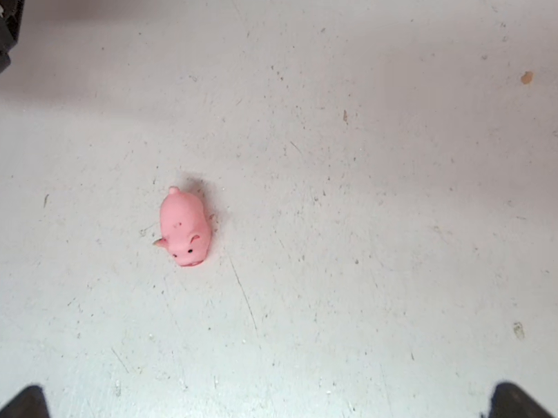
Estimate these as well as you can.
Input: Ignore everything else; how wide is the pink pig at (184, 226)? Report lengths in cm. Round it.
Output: 3 cm
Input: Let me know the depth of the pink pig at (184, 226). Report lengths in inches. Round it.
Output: 12 in
